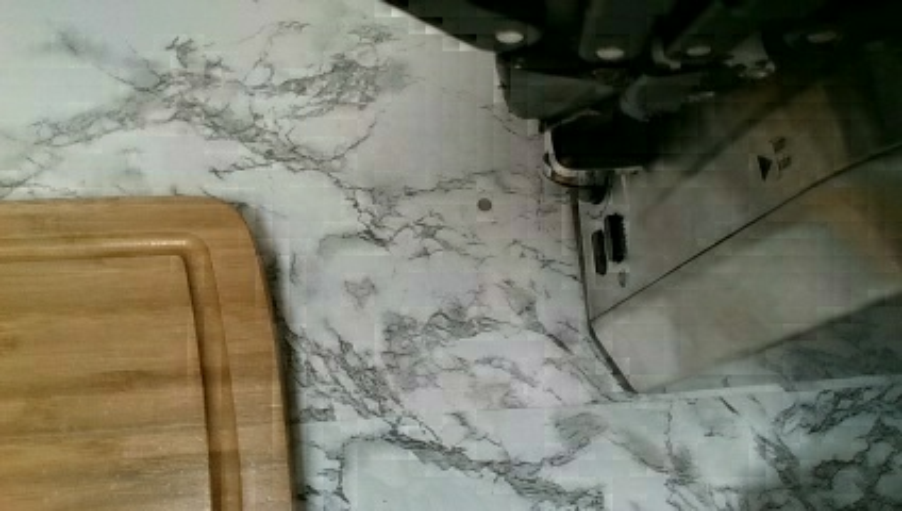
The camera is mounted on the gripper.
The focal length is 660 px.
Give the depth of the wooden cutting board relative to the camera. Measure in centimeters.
about 23.0 cm

